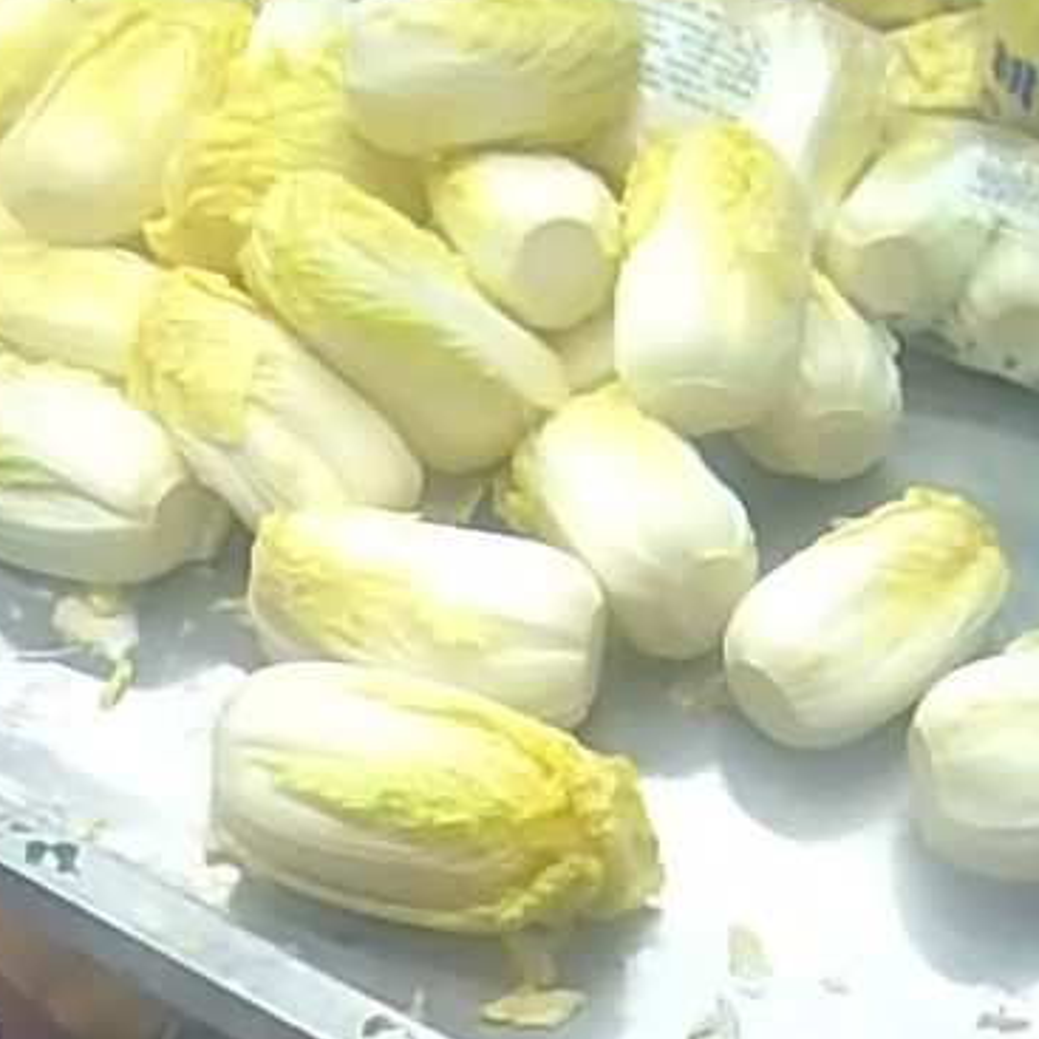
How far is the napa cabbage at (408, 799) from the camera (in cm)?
53.1
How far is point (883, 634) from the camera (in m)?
0.570
